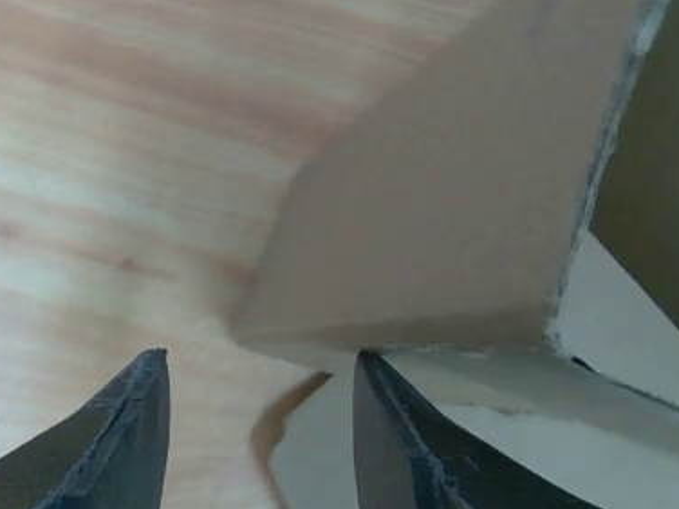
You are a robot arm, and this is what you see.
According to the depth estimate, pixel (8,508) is 0.073 metres from the camera.
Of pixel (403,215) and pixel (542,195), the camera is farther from pixel (403,215).
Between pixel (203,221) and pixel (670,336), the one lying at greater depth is pixel (670,336).
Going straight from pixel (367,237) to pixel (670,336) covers 0.171 metres.
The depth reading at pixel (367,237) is 0.175 metres.
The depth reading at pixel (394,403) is 0.117 metres.
